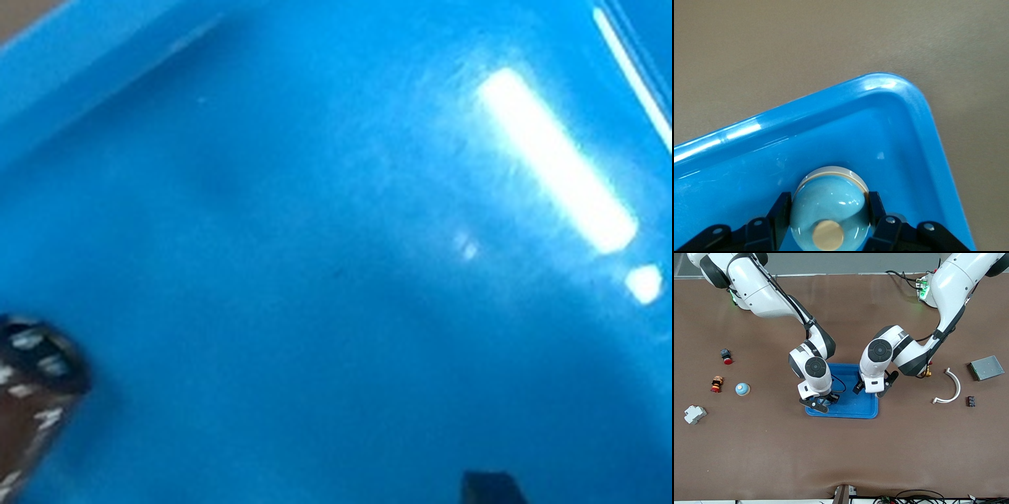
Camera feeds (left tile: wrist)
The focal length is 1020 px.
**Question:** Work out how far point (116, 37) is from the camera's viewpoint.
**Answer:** 21 cm.

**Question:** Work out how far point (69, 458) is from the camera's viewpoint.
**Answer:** 27 cm.

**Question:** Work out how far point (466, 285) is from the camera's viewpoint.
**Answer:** 26 cm.

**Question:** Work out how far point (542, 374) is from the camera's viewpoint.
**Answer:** 27 cm.

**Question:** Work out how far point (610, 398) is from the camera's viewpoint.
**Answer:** 28 cm.

